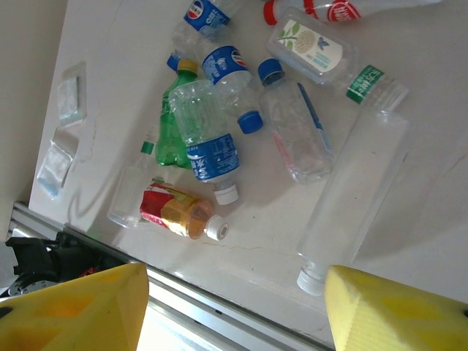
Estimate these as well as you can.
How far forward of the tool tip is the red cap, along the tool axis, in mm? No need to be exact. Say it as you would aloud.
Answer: Three hundred seventy millimetres.
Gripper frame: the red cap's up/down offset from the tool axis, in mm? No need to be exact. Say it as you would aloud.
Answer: Up ninety-three millimetres.
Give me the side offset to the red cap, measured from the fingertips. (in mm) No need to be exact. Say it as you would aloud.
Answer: Right forty-three millimetres.
